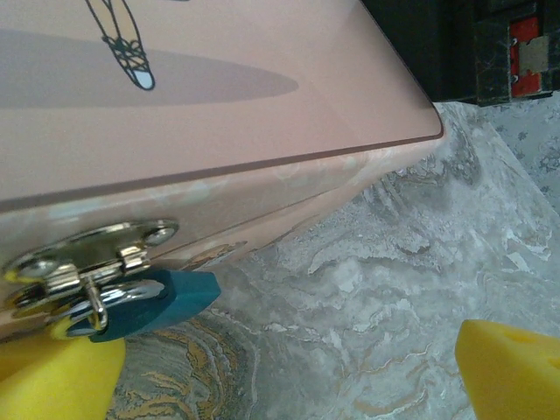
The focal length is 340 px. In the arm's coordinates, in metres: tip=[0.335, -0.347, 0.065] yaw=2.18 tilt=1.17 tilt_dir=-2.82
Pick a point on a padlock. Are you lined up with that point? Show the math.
Padlock: pixel (171, 295)
Going straight down, the gripper lands at: (218, 369)
Gap right in the picture ~ -0.034 m
Gap up in the picture ~ 0.003 m
Picture right, in the arm's axes = (cos(yaw), sin(yaw)) = (cos(2.18), sin(2.18)) = (-0.572, 0.820)
Picture up, in the arm's axes = (-sin(yaw), cos(yaw)) = (-0.820, -0.572)
Move = gap right * picture right + gap up * picture up = -0.034 * (-0.572, 0.820) + 0.003 * (-0.820, -0.572) = (0.017, -0.030) m
Goal = tip + move = (0.335, -0.347) + (0.017, -0.030) = (0.352, -0.377) m
Length of the move = sqrt(0.017**2 + (-0.030)**2) = 0.034 m
Lined up (within 0.02 m)? 0.034 >= 0.02, so no
